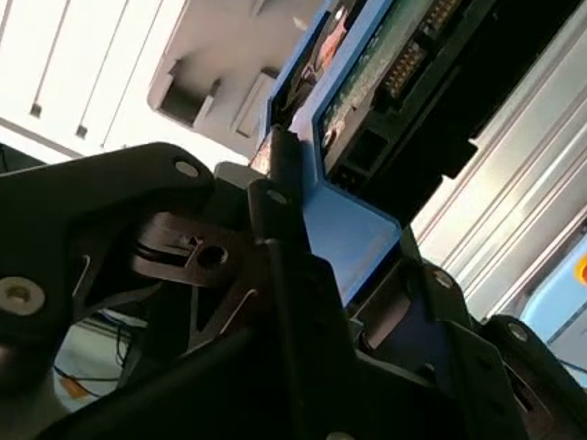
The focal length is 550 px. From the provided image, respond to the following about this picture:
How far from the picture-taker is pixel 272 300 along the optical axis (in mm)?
88

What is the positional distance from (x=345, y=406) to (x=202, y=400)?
0.019 metres

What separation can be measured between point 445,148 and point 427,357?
54 millimetres

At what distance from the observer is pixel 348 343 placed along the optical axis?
85mm

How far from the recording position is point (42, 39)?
0.428m

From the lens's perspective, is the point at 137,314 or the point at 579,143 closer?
the point at 579,143

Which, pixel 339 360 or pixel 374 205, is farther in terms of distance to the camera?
pixel 374 205

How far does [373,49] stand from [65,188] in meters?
0.093

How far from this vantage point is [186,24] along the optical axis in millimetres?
418

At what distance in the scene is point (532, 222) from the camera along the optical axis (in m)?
0.514

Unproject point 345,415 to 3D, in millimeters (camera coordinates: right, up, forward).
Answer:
(7, -26, 72)

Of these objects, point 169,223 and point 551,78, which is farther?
point 551,78

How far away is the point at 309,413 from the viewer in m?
0.069

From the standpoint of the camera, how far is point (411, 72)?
0.129 metres

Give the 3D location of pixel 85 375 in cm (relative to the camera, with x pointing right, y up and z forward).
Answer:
(-57.3, -42.9, 149.4)

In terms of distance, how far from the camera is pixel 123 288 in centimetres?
10.5

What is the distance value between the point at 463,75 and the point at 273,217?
0.185 feet

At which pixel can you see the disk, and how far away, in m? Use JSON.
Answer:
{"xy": [431, 25], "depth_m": 0.125}
